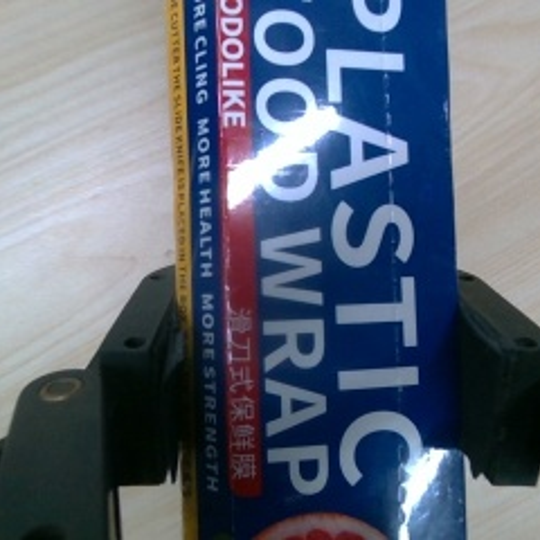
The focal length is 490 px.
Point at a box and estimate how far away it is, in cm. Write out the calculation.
Location: (316, 275)
Opposite edges: (178, 273), (452, 264)
Size in the image = √((452 − 178)² + (273 − 264)²) = 274 px
True size ≈ 4.8 cm
Depth = focal length × true size ÷ size in the image = 490 × 4.8 ÷ 274 = 8.6 cm
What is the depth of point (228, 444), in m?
0.079
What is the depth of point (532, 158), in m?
0.218
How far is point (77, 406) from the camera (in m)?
0.065
